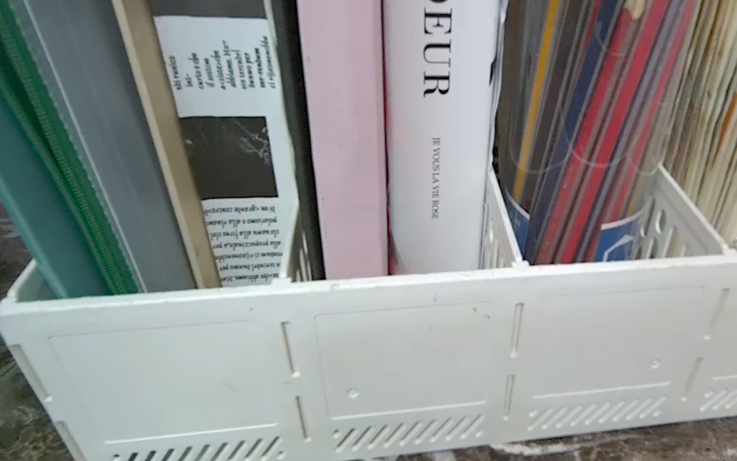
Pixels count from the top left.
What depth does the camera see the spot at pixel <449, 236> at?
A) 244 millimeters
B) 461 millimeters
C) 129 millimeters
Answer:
A
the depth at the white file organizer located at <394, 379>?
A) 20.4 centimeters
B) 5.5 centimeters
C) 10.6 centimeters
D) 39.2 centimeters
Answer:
A
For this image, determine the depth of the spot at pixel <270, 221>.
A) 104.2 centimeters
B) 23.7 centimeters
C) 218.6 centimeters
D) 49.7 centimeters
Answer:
B
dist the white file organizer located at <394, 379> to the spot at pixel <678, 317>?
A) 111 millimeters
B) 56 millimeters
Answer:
A
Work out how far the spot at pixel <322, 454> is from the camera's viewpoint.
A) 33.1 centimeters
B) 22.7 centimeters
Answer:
B
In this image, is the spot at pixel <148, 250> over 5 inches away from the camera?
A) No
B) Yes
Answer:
B
